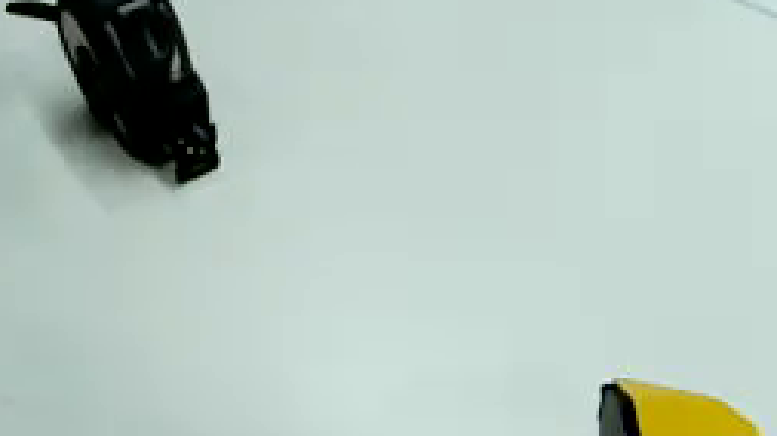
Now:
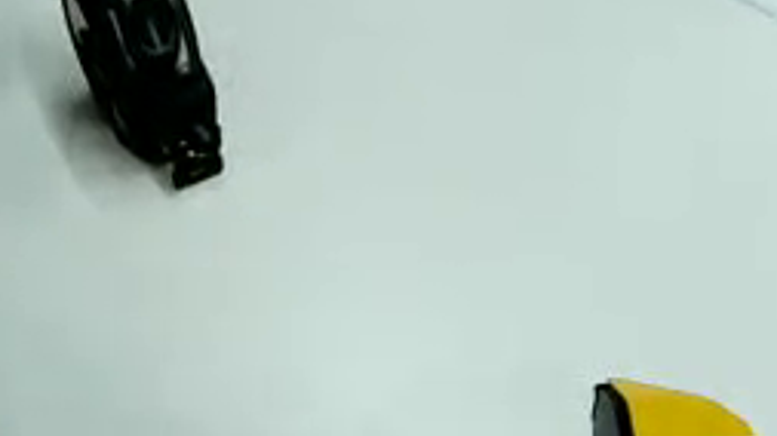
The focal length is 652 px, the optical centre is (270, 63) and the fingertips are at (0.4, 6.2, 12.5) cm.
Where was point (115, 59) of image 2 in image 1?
[114, 70]
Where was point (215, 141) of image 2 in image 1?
[212, 138]
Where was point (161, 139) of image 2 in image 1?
[161, 140]
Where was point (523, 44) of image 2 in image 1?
[488, 33]
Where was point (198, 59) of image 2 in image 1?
[189, 66]
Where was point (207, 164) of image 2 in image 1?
[206, 159]
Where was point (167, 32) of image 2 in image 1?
[162, 41]
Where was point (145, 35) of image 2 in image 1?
[143, 44]
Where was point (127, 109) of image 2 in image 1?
[127, 115]
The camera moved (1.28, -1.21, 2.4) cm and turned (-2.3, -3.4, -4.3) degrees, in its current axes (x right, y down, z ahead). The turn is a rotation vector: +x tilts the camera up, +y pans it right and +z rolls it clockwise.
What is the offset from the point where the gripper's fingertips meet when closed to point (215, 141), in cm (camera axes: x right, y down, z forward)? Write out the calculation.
Match in image 1: (212, 138)
Lens distortion: small
Corrected for the turn = (212, 138) rotated by (2.3, 3.4, 4.3) degrees = (247, 108)
Shift in y = 108 - 141 = -33 px
Pixels from centre = 108 - 63 = 45 px
Depth = (focal length * move down - pixels from centre * move ahead) / shift = (652 * (-1.21) - 45 * 2.4) / (-33) = (-788.92 - 108) / (-33) = -896.92 / (-33) = 27.2 cm
Right of the camera = (x - centre x) * depth / focal length = (215 - 270) * 27.2 / 652 = -2.3 cm
Down from the camera = (y - centre y) * depth / focal length = (141 - 63) * 27.2 / 652 = 3.3 cm
Offset = (right, down, depth) - fingertips = (-2.3, 3.3, 27.2) - (0.4, 6.2, 12.5) = (-2.7, -2.9, 14.7) cm
Between the fingers? no
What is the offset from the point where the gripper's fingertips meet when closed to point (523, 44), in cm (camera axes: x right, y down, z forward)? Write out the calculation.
Match in image 1: (488, 33)
Lens distortion: small
Corrected for the turn = (488, 33) rotated by (2.3, 3.4, 4.3) degrees = (535, 24)
Shift in y = 24 - 44 = -20 px
Pixels from centre = 24 - 63 = -39 px
Depth = (focal length * move down - pixels from centre * move ahead) / shift = (652 * (-1.21) - (-39) * 2.4) / (-20) = (-788.92 - (-93.6)) / (-20) = -695.32 / (-20) = 34.8 cm
Right of the camera: about 14.3 cm
Down from the camera: about -1.1 cm
Offset = (right, down, depth) - fingertips = (14.3, -1.1, 34.8) - (0.4, 6.2, 12.5) = (13.9, -7.3, 22.3) cm
Between the fingers? no
